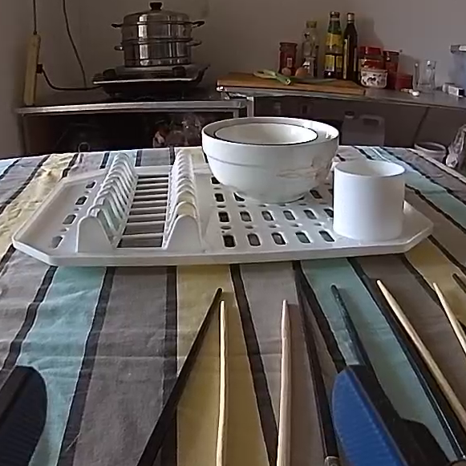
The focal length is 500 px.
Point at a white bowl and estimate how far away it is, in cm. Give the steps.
Position in the image: (267, 160)
Endpoints: (207, 160), (331, 160)
Span in the image = 331 − 207 = 124 px
Actual span ≈ 13.1 cm
Distance from the camera = focal length × actual span / span in the image = 500 × 13.1 / 124 = 52.8 cm
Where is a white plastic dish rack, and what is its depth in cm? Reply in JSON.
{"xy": [107, 232], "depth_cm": 44.7}
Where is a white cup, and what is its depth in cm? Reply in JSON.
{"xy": [365, 188], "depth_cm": 40.3}
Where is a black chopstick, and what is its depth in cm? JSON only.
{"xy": [151, 449], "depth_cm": 22.6}
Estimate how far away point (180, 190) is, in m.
0.50
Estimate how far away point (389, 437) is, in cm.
8.2
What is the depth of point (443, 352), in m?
0.28
